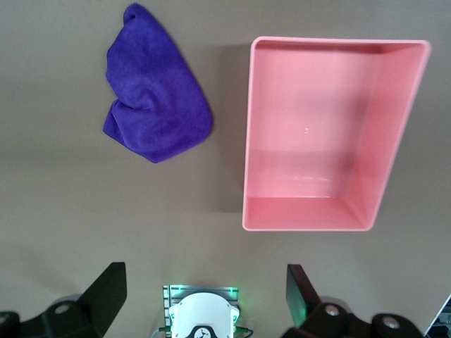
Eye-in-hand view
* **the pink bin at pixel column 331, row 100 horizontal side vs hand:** right
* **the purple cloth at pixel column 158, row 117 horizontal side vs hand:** left
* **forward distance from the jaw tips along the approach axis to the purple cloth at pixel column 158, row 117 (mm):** 334
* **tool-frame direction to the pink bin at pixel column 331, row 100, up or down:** up
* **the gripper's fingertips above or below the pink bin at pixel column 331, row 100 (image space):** below
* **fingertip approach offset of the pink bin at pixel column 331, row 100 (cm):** 34
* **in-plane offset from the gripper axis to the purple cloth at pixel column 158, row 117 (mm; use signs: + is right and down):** (-107, -114)
